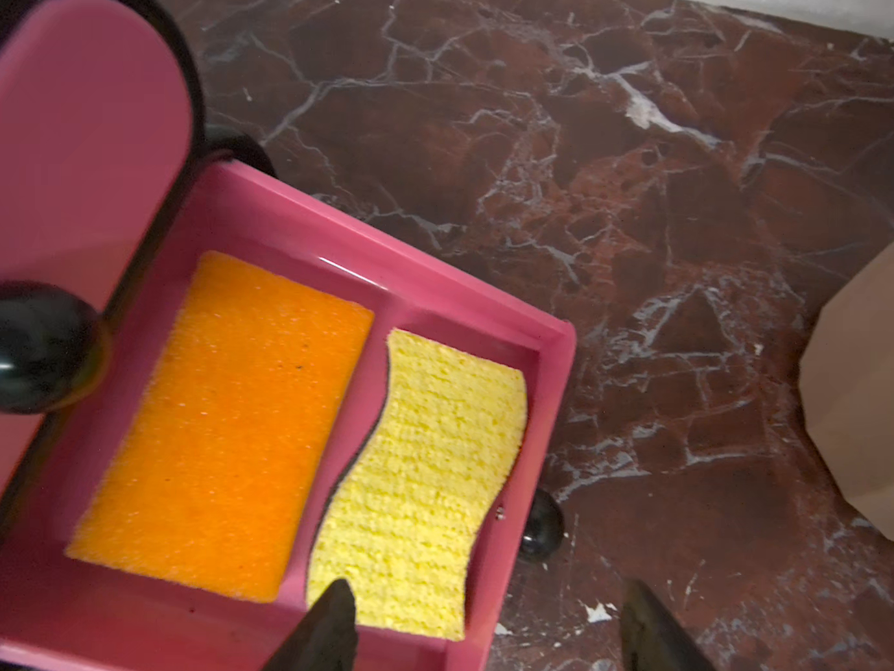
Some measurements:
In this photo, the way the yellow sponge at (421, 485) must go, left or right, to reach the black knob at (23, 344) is left.
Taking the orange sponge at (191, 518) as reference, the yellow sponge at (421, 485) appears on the right side in the photo.
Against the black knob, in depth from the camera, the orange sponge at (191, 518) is farther.
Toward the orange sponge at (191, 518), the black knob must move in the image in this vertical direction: down.
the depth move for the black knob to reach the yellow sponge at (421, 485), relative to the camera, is farther
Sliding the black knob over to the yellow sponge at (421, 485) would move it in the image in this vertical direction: down.
